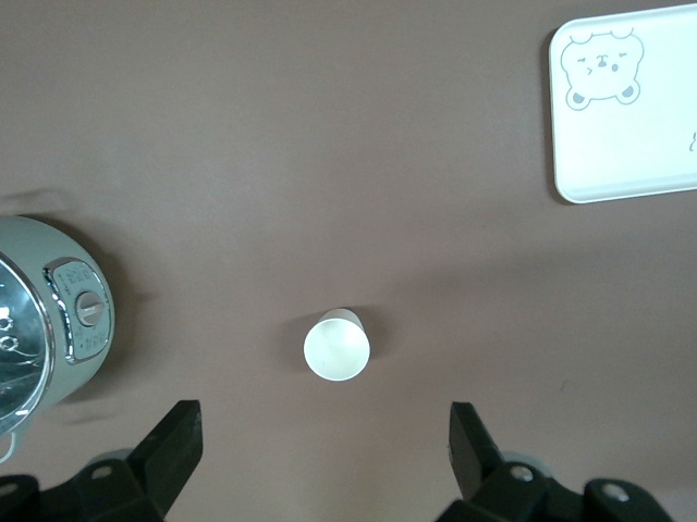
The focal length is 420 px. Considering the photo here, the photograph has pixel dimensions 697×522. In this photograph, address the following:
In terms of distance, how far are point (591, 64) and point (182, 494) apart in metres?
0.807

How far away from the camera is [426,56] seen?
51.9cm

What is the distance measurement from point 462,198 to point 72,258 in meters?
0.486

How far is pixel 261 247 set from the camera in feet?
1.823

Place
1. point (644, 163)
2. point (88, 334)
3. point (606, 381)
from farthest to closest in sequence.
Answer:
point (606, 381) > point (644, 163) > point (88, 334)

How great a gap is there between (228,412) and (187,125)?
39.1 cm

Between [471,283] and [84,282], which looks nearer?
[84,282]

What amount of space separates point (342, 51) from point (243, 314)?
0.361 meters

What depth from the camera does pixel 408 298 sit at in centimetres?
56.8

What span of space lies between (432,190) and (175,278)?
0.359 metres

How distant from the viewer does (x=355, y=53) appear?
518mm

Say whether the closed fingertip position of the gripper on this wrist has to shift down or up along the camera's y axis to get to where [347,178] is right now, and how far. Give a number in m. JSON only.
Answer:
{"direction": "up", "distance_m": 0.174}

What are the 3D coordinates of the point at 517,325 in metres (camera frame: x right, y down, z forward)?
(0.227, 0.082, 0.575)

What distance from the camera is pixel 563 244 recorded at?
0.557 m

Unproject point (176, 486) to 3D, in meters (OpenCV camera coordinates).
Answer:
(-0.054, 0.069, 0.130)

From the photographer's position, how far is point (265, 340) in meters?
0.576

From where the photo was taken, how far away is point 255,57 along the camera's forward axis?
1.697ft

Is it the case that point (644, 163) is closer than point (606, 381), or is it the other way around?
point (644, 163)

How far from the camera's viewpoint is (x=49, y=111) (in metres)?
0.526

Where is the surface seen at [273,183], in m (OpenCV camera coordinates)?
(-0.100, -0.106, 0.542)

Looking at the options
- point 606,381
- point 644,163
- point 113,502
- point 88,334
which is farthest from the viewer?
point 606,381

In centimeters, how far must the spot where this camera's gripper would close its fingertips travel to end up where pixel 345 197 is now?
41.0

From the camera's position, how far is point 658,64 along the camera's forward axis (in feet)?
1.708

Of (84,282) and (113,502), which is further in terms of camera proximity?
(84,282)

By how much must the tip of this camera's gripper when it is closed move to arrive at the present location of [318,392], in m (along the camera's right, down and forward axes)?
(-0.036, 0.114, 0.424)

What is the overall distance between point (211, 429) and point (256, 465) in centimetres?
8.5

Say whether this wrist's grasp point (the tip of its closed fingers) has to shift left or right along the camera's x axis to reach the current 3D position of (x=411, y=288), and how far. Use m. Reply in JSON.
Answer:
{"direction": "right", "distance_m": 0.089}
